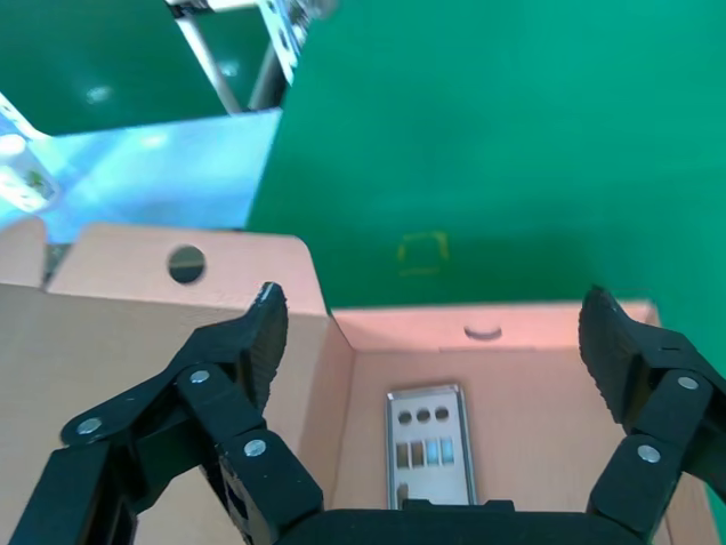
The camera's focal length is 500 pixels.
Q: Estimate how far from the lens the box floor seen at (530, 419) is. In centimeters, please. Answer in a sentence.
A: The camera is separated from the box floor seen at (530, 419) by 27.7 cm.
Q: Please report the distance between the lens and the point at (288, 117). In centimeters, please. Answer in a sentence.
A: The distance between the lens and the point at (288, 117) is 50.1 cm.
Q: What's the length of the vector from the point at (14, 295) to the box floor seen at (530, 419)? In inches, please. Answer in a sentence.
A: The point at (14, 295) and the box floor seen at (530, 419) sit about 12.2 in from each other.
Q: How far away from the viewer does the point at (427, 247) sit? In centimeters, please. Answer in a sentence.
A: Looking through the camera, the point at (427, 247) is about 36.7 cm away.
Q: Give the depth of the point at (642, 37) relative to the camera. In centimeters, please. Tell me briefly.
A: The depth of the point at (642, 37) is 45.2 cm.
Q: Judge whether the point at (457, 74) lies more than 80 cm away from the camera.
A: No.
